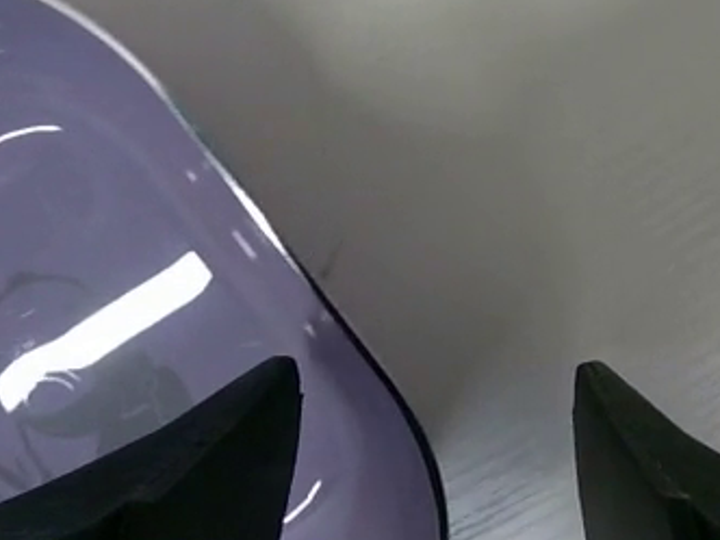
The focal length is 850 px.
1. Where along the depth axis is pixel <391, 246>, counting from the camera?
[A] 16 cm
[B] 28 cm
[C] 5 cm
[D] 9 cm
[A]
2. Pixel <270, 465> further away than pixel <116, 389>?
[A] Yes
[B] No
[B]
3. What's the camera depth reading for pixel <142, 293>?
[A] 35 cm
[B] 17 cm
[B]
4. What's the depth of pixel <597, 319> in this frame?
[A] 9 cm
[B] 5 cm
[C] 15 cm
[C]
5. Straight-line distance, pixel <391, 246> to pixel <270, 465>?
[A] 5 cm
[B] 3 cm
[A]
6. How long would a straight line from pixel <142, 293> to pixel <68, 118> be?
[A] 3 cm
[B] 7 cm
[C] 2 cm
[A]
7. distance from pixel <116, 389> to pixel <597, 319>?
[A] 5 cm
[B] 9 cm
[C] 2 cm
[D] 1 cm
[B]
